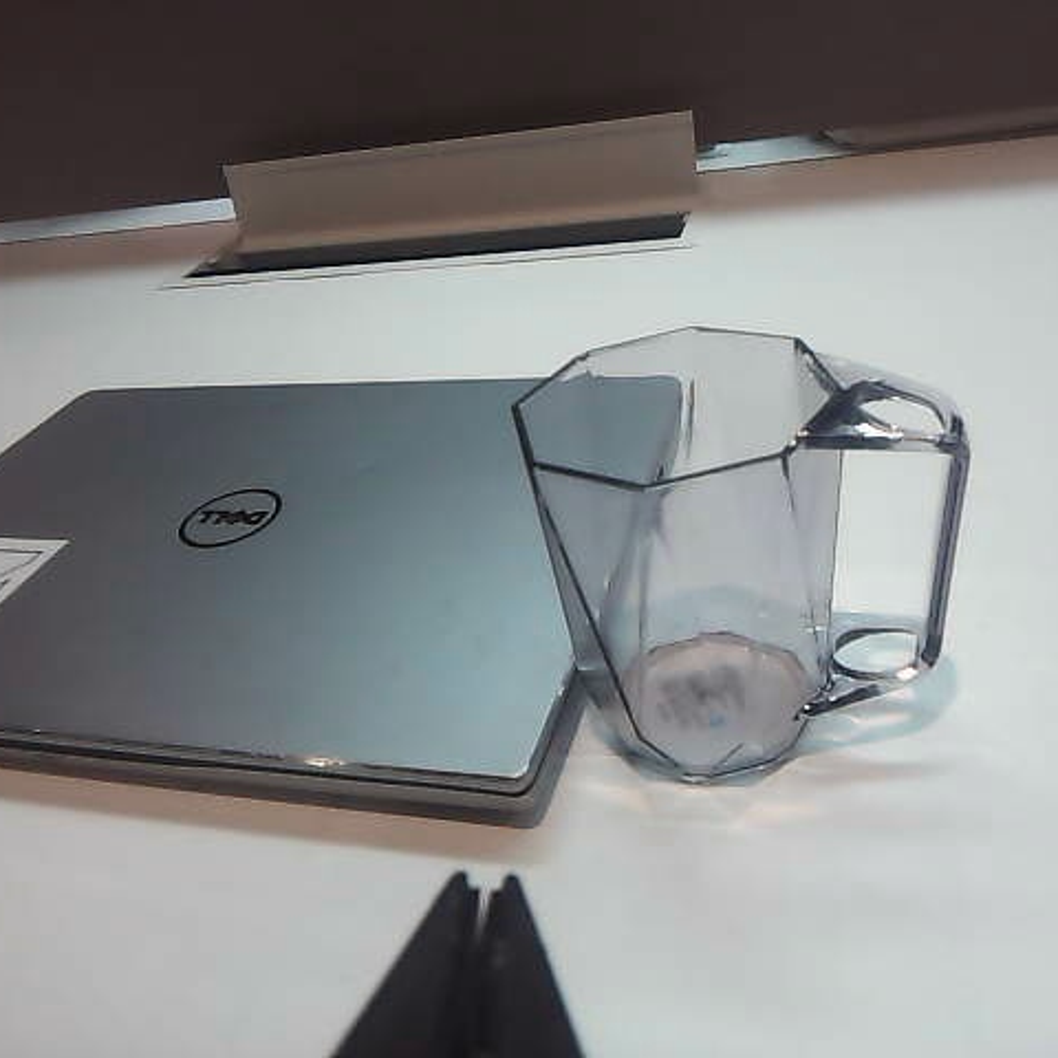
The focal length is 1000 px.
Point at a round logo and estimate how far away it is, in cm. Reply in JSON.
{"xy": [232, 523], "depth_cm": 39.2}
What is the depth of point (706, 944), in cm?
23.4
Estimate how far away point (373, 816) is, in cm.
28.3
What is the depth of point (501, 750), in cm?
27.3
